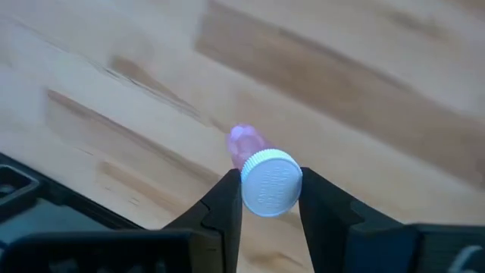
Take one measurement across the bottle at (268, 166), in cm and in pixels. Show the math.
Actual span: about 2.1 cm
Opposite edges: (241, 175), (293, 160)
Span in the image = sqrt((293 - 241)^2 + (175 - 160)^2) = 54 px
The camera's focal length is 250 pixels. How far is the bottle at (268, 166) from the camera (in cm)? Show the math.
Depth = focal length * actual span / span in the image = 250 * 2.1 / 54 = 9.7 cm
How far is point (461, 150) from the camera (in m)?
0.18
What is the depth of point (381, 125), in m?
0.18
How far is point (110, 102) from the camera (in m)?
0.22
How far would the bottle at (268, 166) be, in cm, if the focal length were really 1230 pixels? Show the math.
Depth = focal length * actual span / span in the image = 1230 * 2.1 / 54 = 47.8 cm
